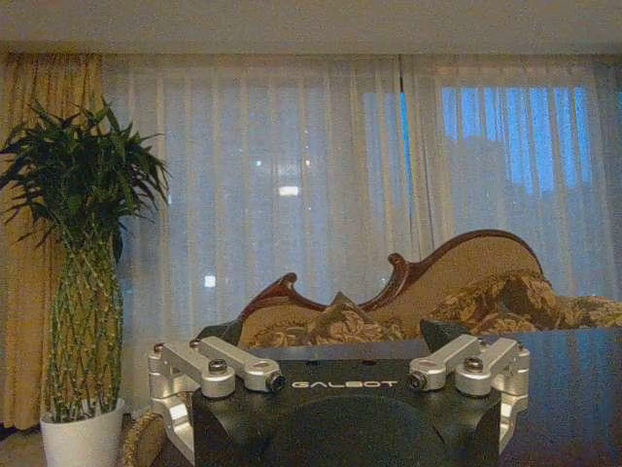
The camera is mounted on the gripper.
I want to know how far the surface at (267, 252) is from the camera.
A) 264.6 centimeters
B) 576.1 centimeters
A
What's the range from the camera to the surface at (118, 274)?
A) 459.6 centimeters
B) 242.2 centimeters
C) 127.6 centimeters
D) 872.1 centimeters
B
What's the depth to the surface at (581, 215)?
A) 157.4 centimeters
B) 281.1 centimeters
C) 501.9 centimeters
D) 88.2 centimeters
B
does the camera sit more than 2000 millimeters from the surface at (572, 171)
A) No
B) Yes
B
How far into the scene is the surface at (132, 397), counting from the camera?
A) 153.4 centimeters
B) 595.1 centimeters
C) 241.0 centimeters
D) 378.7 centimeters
C
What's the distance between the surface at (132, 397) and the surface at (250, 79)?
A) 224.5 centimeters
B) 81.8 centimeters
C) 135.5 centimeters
A
